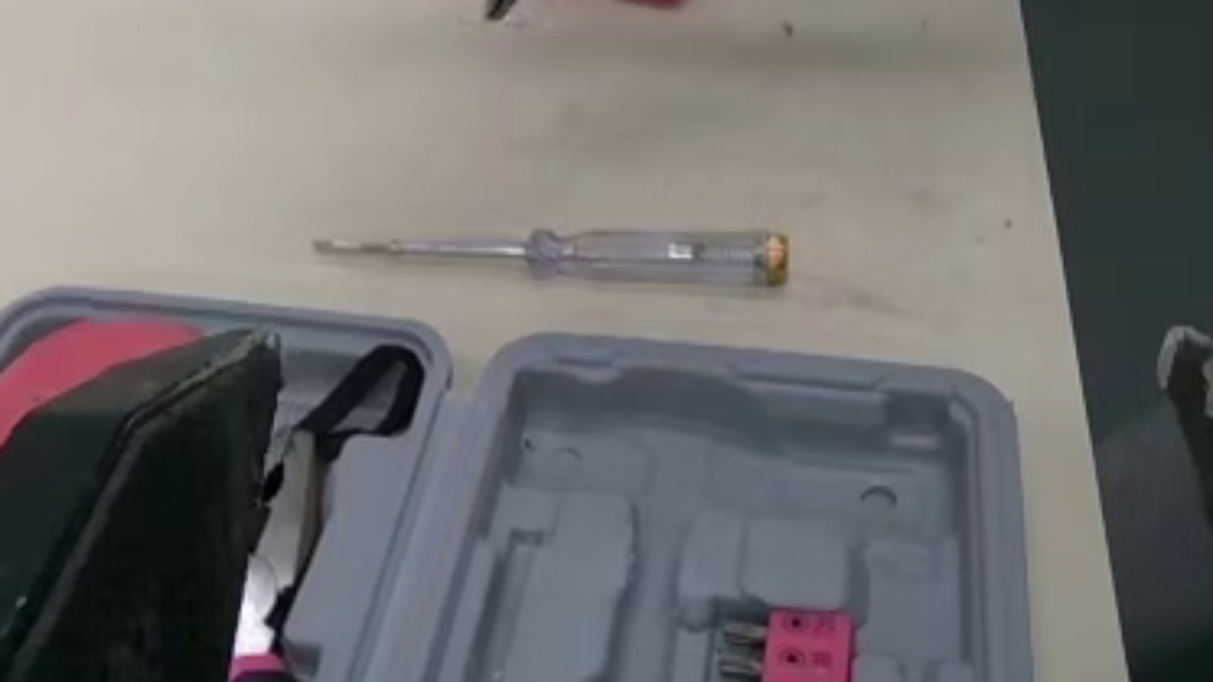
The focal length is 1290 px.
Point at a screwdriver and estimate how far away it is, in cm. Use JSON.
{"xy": [748, 259], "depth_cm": 33.6}
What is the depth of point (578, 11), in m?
0.421
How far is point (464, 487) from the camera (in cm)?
27.2
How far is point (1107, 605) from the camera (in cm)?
26.6
